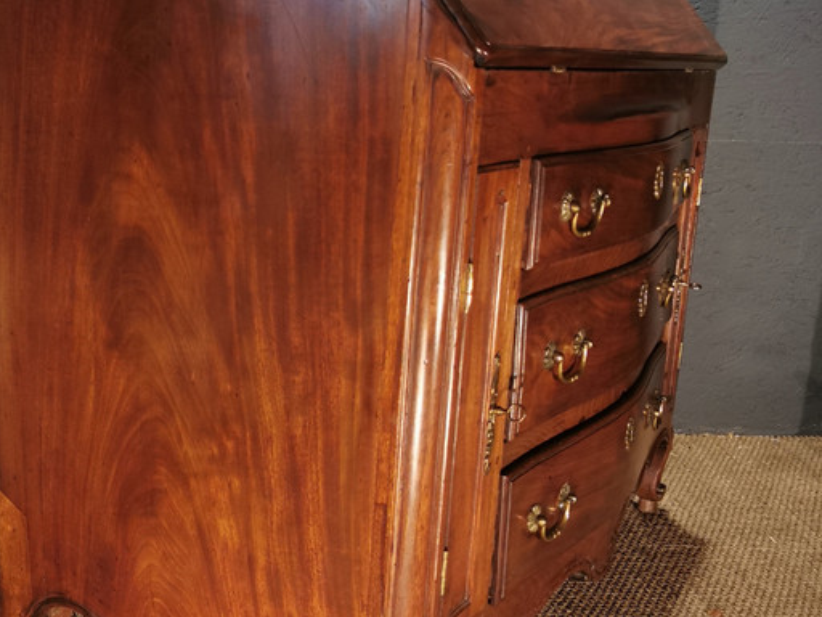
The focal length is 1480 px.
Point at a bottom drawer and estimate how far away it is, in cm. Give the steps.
Position in the image: (573, 495)
Endpoints: (496, 604), (663, 347)
Span in pixels = sqrt((663 - 496)**2 + (604 - 347)**2) = 306 px
True span ~ 39.1 cm
Distance from the camera = focal length * true span / span in pixels = 1480 * 39.1 / 306 = 189.1 cm
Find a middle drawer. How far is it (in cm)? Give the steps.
Position in the image: (586, 343)
Endpoints: (508, 437), (676, 230)
Span in pixels = sqrt((676 - 508)**2 + (437 - 230)**2) = 267 px
True span ~ 33.1 cm
Distance from the camera = focal length * true span / span in pixels = 1480 * 33.1 / 267 = 183.5 cm
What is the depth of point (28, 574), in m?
1.796
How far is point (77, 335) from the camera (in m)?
1.694
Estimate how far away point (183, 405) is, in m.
1.651
